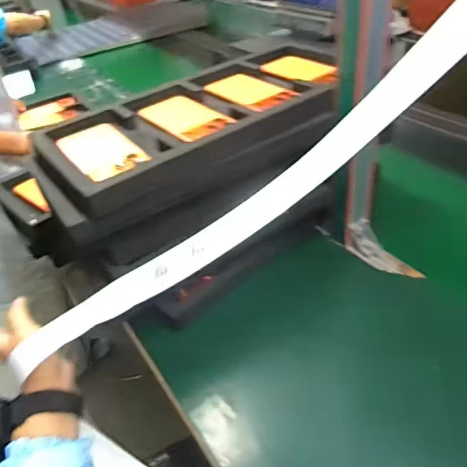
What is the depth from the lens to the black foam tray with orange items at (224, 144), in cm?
63.2
